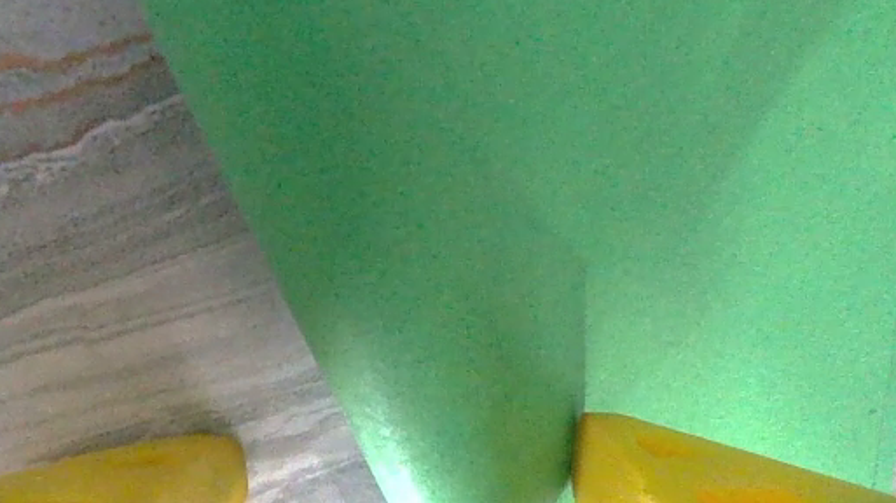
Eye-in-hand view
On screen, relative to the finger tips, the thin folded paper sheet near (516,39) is higher.
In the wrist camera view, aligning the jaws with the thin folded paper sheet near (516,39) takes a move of 0.012m right and 0.056m up.
